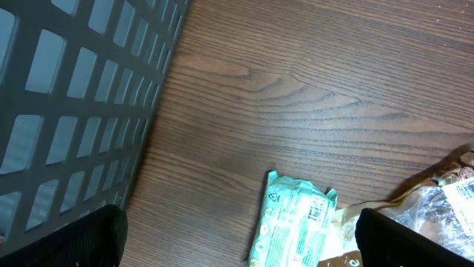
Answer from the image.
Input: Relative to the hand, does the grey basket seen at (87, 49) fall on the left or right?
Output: Confirmed: left.
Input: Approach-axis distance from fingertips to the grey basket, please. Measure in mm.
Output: About 56 millimeters.
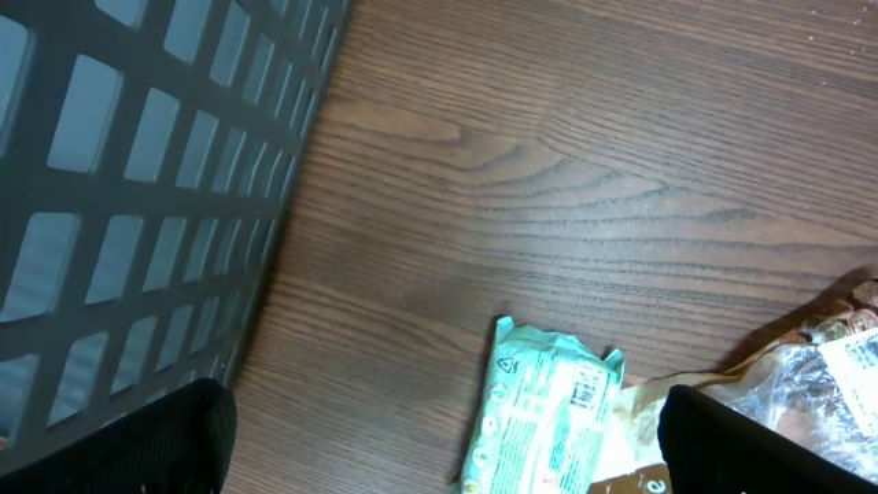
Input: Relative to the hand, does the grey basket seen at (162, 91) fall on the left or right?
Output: Confirmed: left.
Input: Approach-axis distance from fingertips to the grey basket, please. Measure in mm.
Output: About 56 millimeters.
